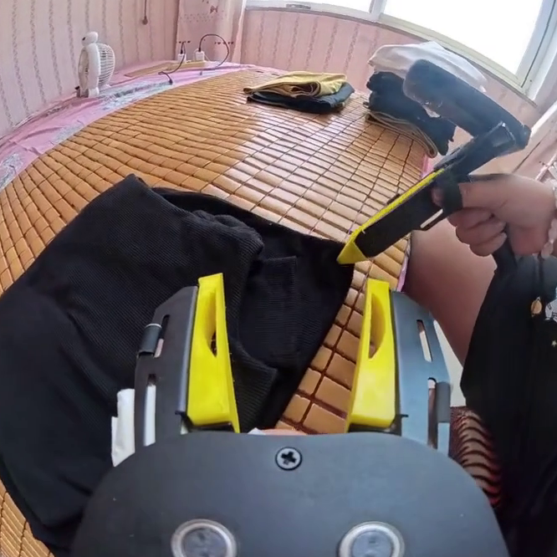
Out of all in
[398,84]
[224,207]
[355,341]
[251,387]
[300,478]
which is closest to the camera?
[300,478]

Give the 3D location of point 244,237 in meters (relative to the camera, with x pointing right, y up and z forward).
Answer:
(-0.032, 0.038, 0.219)

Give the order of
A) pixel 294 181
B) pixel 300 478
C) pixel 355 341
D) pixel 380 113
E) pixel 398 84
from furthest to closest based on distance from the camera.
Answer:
pixel 380 113, pixel 398 84, pixel 294 181, pixel 355 341, pixel 300 478

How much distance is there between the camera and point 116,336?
0.572 ft

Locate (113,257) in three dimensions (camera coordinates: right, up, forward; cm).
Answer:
(-17.7, 2.1, 21.7)

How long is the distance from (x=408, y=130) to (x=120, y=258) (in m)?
0.660

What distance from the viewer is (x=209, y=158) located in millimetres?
337

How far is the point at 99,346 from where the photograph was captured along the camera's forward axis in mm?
167

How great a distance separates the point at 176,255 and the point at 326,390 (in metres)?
0.185

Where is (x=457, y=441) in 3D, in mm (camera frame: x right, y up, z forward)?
(180, -171, 162)

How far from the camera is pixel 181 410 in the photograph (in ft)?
0.192

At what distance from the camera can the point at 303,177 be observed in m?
0.323

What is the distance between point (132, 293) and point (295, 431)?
18.4 cm

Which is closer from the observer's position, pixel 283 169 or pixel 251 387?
pixel 251 387

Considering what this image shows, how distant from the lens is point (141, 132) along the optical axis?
397 mm

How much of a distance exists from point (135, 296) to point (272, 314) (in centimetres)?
12.8

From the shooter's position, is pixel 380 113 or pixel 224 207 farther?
pixel 380 113

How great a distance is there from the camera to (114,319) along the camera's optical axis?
0.598 feet

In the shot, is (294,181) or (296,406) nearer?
(296,406)

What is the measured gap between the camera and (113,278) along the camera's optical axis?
0.204m

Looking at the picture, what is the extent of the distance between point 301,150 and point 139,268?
0.314 m

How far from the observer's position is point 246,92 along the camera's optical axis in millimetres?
547
